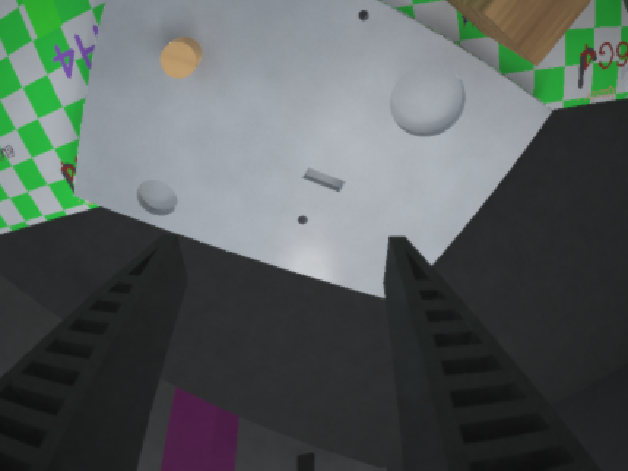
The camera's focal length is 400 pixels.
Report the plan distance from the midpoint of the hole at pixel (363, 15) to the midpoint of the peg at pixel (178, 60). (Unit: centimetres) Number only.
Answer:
6.8
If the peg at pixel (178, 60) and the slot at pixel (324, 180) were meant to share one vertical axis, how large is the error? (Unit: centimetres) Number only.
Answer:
8.0
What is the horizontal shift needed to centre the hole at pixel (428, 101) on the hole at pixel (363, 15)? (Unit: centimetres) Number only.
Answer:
4.4
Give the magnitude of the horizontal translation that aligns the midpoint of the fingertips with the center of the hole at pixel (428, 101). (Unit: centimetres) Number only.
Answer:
5.8
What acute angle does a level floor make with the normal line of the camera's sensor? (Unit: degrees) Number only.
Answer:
49
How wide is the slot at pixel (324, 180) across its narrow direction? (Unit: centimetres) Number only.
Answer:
0.6
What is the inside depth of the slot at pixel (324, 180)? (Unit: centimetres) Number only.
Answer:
0.4
